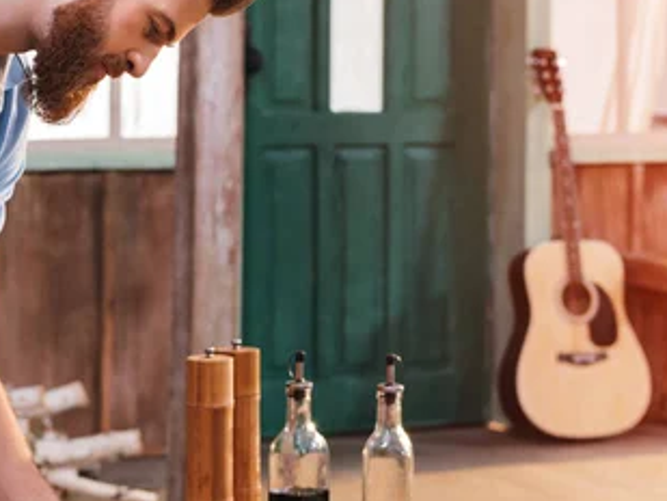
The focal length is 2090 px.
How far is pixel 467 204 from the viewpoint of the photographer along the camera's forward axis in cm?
644

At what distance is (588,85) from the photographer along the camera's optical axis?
6.57m

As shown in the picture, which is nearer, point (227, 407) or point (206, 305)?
point (227, 407)

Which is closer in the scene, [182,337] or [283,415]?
[182,337]

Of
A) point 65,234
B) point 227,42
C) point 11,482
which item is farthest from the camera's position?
point 65,234

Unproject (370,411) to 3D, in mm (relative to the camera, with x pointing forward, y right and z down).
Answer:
(6292, 111, 486)

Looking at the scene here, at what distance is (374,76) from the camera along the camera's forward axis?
627 centimetres

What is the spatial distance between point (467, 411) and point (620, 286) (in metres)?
0.62

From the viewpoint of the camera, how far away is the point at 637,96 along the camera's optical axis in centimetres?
667

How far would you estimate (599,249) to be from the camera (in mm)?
6361

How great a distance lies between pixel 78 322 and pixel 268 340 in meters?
0.58

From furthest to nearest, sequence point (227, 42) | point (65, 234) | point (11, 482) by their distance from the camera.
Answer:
point (65, 234), point (227, 42), point (11, 482)

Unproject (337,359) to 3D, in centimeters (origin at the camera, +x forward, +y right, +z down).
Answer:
(624, 1, 33)

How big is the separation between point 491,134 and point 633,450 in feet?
3.55

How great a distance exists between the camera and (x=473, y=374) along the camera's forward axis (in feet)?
21.3

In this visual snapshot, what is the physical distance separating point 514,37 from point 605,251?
0.71 meters

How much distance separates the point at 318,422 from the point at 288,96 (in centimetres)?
96

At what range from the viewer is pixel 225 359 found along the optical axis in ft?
9.04

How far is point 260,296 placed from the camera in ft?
20.1

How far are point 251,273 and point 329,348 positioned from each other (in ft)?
1.10

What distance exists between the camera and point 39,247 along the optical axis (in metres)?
5.84

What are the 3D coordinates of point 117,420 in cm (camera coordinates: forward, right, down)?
(598, -62, 48)
